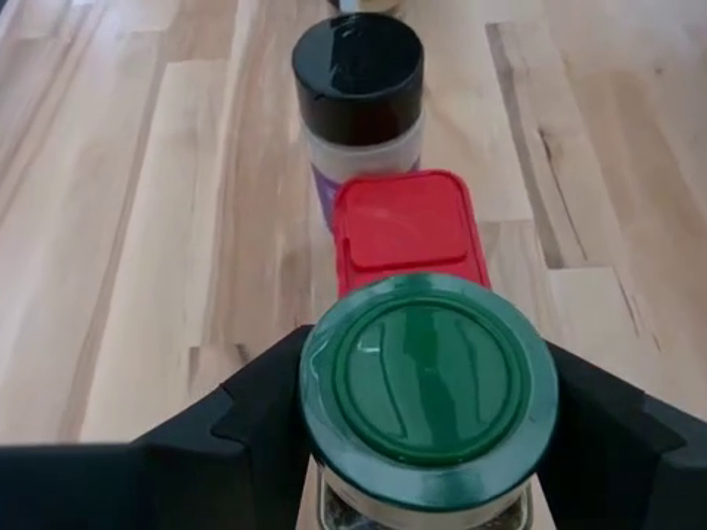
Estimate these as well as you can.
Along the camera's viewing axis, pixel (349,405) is 0.077 metres out.
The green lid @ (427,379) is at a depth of 0.079 metres.
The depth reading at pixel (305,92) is 0.158 metres.
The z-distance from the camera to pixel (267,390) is 0.073 metres.
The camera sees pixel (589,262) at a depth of 0.237 metres.
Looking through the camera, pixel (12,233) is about 0.274 metres away.
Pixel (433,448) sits 0.072 metres from the camera.
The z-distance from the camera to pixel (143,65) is 0.337 metres.
